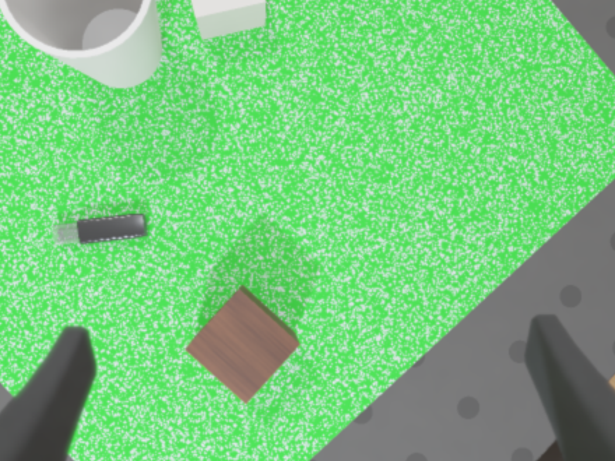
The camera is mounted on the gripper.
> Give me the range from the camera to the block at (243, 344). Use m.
0.364
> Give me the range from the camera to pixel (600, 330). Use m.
0.434
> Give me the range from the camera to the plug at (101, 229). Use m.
0.402
